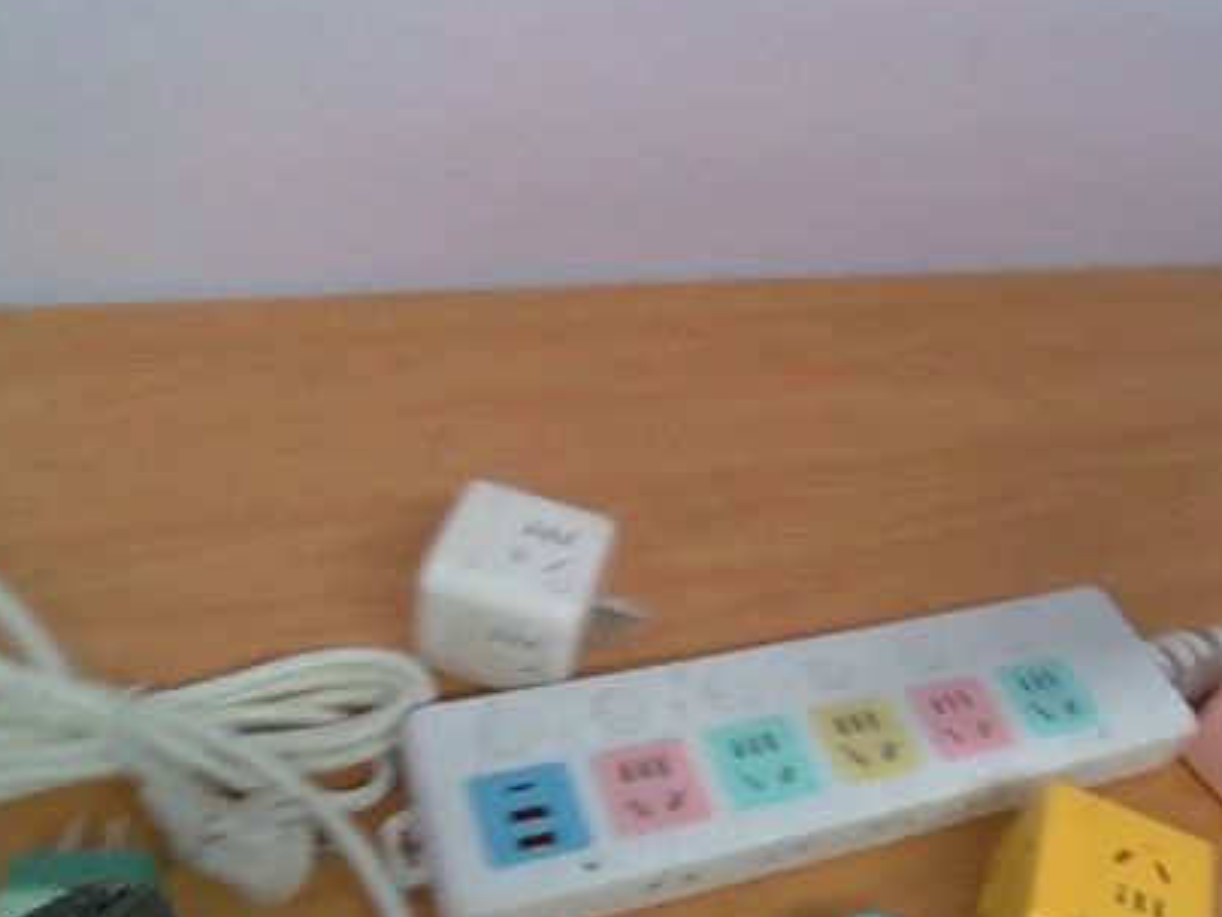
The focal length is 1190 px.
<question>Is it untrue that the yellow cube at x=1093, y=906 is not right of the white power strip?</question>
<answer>Yes</answer>
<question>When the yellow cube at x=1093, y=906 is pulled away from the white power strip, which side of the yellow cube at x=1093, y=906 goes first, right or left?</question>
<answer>Right</answer>
